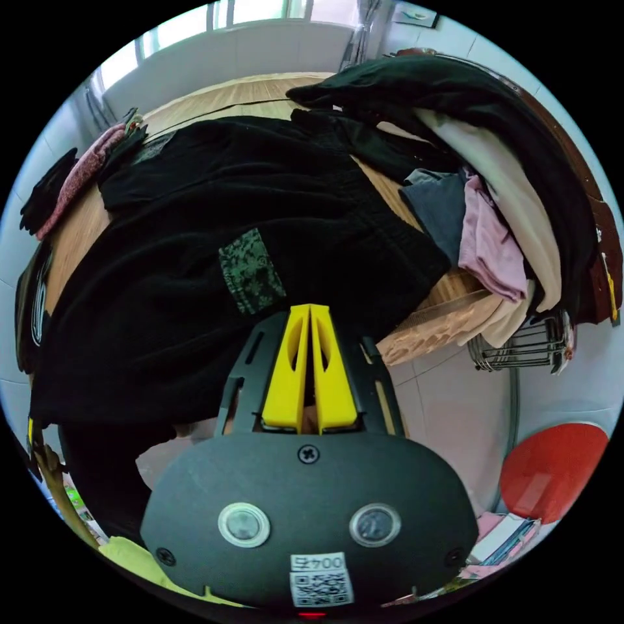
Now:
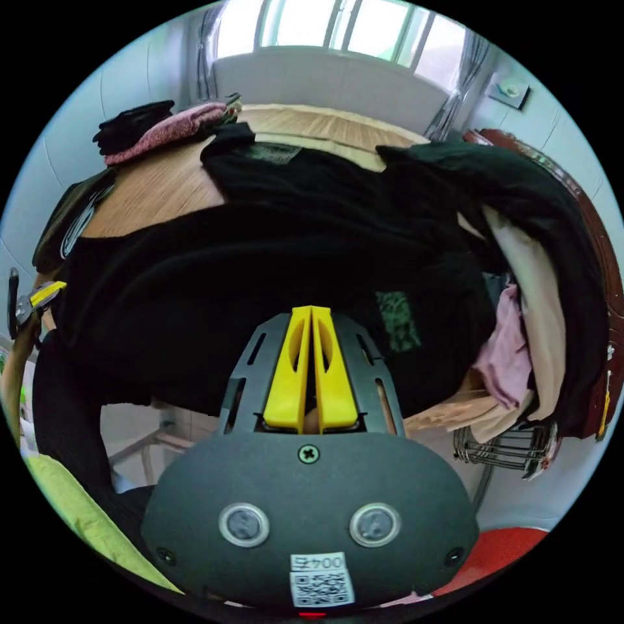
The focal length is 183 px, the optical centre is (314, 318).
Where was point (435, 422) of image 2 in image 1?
[443, 339]
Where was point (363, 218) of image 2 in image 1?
[283, 155]
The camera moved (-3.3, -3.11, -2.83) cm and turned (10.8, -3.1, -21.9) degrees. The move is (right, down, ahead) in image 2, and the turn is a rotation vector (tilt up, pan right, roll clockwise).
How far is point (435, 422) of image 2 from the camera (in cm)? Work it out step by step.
In image 1: (443, 339)
Lens distortion: too large to triangulate
Depth by eye ≈ 27.9 cm
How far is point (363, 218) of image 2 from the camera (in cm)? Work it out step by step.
In image 1: (283, 155)
Lens distortion: too large to triangulate
Depth by eye ≈ 29.6 cm
